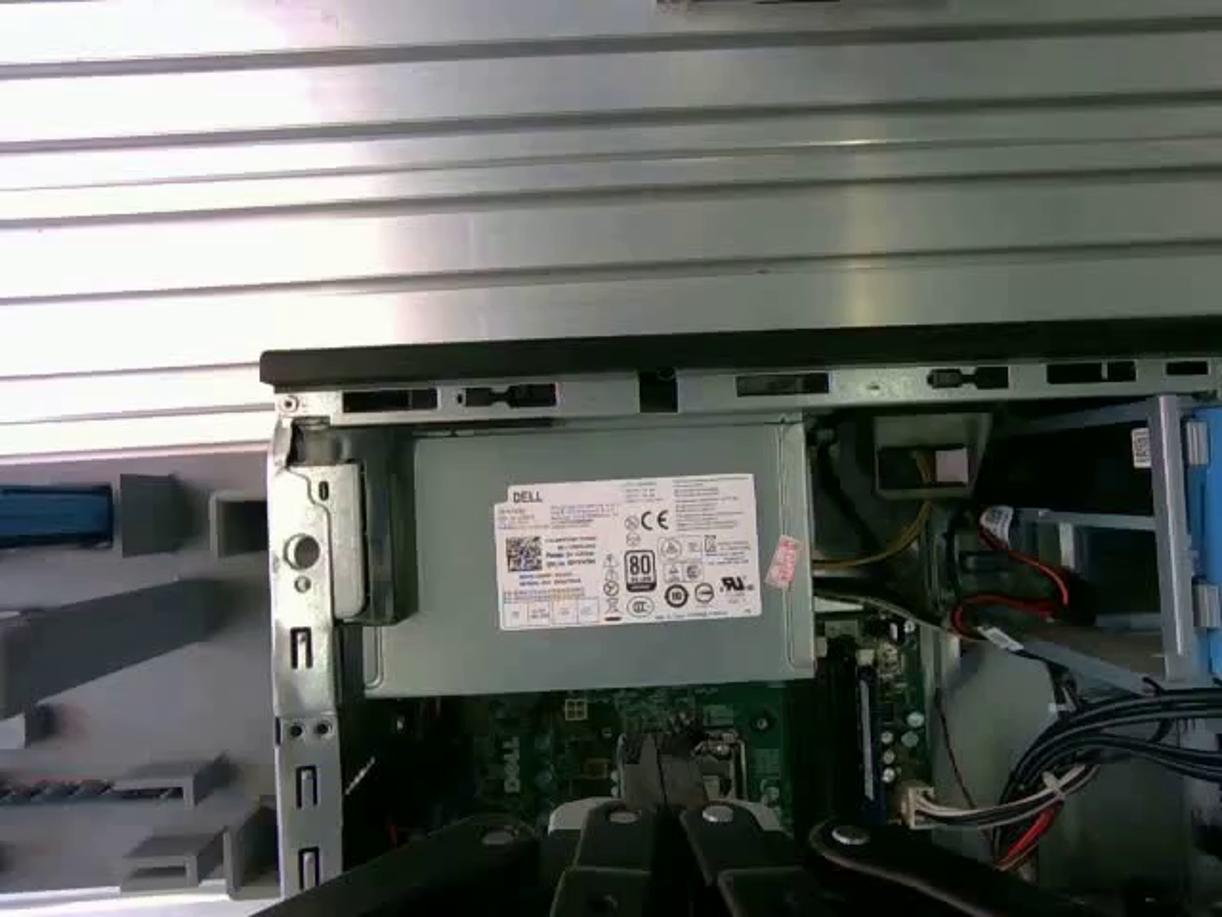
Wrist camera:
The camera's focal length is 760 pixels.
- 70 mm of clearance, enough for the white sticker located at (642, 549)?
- Yep
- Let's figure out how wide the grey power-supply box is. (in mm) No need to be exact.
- 76 mm
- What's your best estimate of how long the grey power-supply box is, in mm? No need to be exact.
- 115 mm
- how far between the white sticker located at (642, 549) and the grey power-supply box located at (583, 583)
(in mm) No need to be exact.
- 20 mm
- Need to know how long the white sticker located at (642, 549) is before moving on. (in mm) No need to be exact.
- 76 mm
